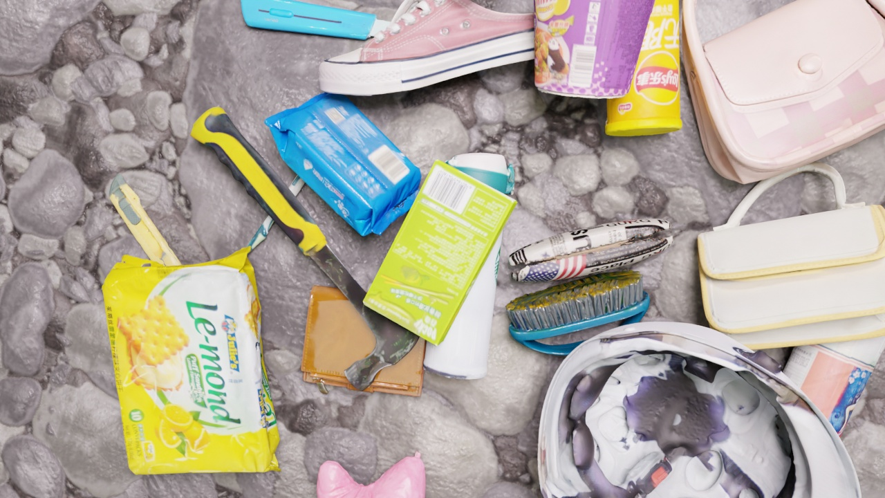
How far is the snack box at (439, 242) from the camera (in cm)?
60.2
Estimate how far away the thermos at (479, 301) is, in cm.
64.5
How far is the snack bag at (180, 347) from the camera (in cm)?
67.4
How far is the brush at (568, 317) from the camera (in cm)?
64.4
